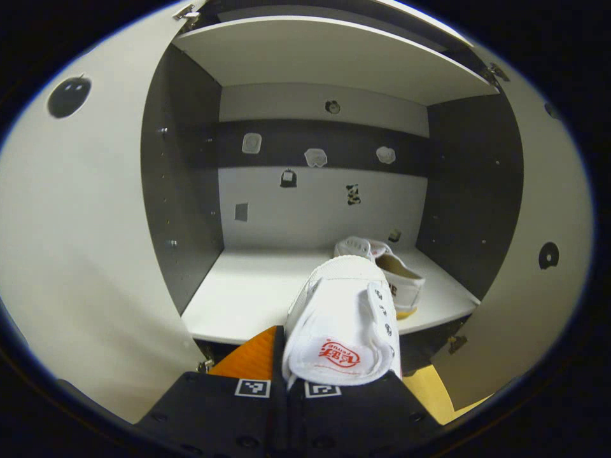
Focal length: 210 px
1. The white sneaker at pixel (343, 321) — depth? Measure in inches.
4.3 inches
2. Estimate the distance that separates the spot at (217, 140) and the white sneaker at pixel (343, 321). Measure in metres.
0.411 metres
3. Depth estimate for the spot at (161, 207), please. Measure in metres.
0.189 metres
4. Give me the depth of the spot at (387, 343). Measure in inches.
3.5 inches
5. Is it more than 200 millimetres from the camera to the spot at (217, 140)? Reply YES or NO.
YES
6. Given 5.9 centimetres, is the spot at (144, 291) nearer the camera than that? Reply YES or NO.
NO
